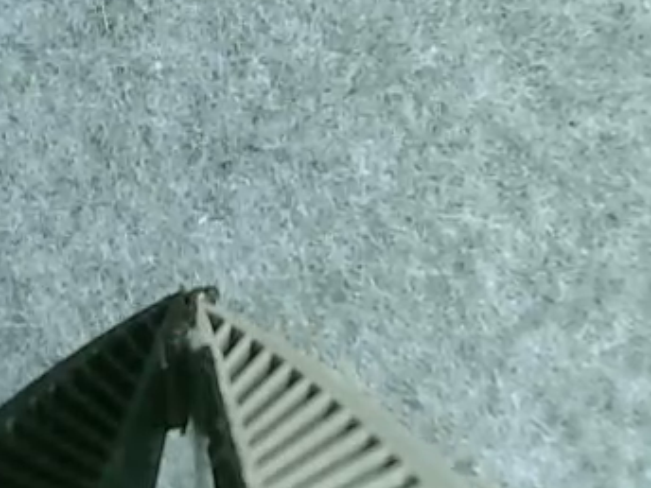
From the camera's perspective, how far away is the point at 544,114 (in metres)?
0.174

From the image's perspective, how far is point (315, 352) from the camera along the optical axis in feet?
0.563

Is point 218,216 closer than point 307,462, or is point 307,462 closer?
point 307,462

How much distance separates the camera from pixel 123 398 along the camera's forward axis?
10.9cm

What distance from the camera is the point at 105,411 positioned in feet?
0.346

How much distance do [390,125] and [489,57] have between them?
23mm

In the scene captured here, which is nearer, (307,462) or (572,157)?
(307,462)

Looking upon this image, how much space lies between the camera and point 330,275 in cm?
17.2

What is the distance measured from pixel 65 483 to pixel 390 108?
0.104 m

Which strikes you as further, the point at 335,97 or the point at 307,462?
the point at 335,97

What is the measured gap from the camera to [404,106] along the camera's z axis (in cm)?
17.2

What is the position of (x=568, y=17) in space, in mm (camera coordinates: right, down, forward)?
(47, -45, 174)

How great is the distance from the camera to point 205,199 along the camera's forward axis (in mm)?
169

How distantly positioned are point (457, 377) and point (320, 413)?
0.076 meters

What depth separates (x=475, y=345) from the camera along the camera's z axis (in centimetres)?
17.5

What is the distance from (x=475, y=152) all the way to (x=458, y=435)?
5.6 centimetres

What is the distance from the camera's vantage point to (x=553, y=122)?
17.4cm

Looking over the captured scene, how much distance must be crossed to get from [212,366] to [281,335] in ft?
0.188

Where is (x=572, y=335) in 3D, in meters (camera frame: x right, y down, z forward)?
(0.048, 0.018, 0.177)

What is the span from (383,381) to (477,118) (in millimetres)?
55

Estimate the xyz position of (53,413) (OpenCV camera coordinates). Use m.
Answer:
(-0.033, 0.021, 0.103)
